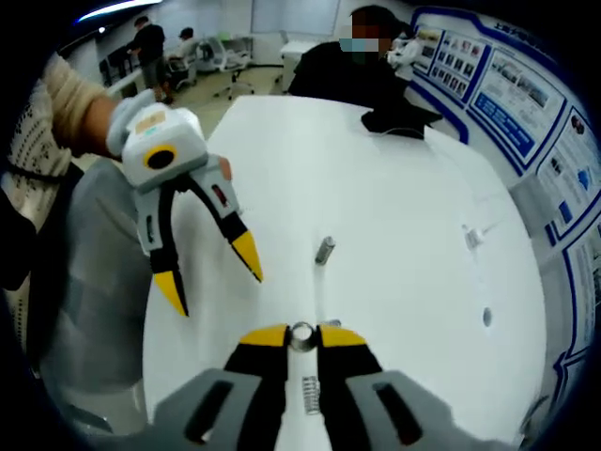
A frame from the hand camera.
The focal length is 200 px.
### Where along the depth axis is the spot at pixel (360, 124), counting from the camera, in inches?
19.0 inches.

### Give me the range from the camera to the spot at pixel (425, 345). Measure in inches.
8.4 inches.

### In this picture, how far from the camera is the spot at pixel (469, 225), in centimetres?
34.9 centimetres.

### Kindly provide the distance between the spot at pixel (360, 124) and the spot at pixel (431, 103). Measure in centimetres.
293.2 centimetres.

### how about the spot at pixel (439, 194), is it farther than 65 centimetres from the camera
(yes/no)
No.

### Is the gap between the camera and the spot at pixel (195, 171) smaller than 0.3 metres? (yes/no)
Yes.

